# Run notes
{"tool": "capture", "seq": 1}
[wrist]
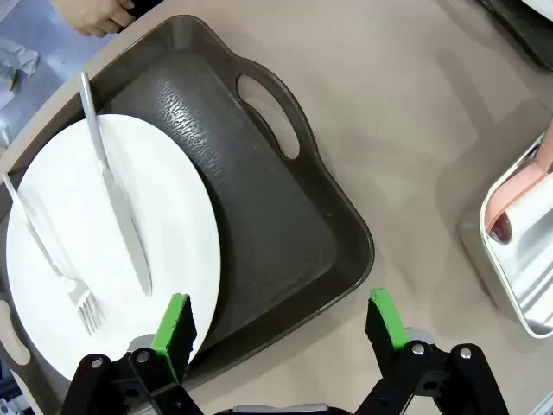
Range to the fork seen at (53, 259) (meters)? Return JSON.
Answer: {"result_m": 0.252}
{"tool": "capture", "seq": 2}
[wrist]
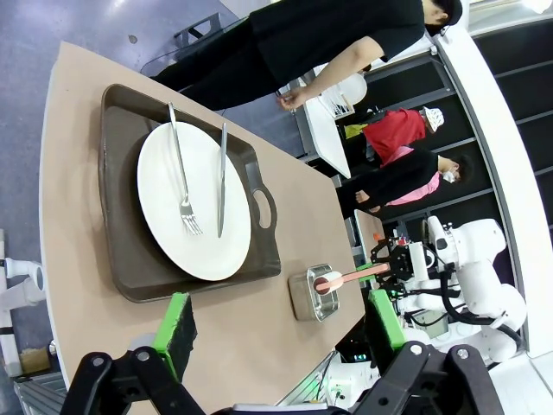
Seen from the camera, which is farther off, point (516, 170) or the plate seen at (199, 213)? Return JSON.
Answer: {"result": "point (516, 170)"}
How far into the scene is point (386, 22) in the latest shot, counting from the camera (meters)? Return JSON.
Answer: {"result_m": 0.856}
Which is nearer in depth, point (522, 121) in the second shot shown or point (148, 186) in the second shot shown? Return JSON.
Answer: {"result": "point (148, 186) in the second shot shown"}
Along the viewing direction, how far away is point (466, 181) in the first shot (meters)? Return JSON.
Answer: {"result_m": 0.229}
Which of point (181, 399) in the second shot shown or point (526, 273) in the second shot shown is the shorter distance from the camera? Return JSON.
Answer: {"result": "point (181, 399) in the second shot shown"}
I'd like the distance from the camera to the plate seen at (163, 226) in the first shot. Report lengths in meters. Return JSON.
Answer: {"result_m": 0.237}
